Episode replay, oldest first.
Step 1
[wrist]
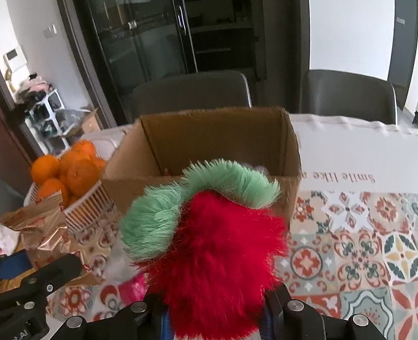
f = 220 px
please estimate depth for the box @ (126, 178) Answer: ~239 millimeters
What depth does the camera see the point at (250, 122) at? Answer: ~325 millimeters
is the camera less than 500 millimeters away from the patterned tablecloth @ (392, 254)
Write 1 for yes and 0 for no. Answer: 1
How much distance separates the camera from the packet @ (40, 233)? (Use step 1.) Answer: ~120 millimeters
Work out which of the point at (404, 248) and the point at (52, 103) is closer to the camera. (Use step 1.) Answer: The point at (404, 248)
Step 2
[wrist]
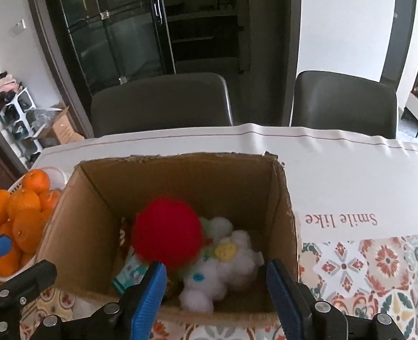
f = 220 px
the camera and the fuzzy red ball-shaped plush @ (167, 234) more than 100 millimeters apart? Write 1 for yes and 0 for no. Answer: 1
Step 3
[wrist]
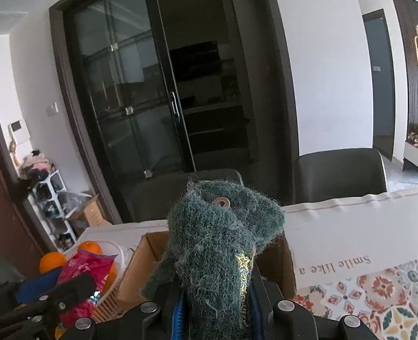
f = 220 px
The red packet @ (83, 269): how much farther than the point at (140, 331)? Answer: ~82 millimeters
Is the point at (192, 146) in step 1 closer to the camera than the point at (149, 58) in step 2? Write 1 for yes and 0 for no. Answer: 1
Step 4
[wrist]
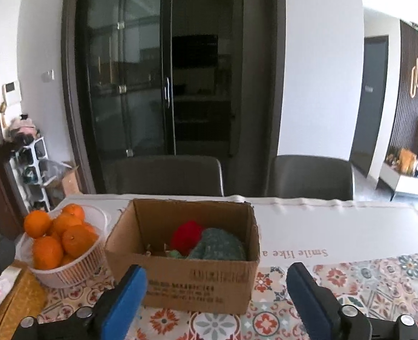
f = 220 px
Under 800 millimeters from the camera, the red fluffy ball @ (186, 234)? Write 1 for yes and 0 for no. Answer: 1
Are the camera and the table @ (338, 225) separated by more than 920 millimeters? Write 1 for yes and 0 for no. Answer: 0
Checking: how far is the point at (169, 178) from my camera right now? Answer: ~732 millimeters
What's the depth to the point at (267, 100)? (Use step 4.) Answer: ~1540 millimeters
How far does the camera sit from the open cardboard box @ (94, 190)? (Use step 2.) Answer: ~269 millimeters
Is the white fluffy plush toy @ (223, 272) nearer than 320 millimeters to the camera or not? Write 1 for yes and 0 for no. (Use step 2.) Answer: 1
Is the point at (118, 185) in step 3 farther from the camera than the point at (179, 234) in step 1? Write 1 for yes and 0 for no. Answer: 1
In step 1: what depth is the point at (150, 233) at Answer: ~77 millimeters
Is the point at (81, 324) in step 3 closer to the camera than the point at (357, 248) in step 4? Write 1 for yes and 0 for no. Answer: 1
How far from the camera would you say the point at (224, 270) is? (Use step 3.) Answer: ~84 millimeters
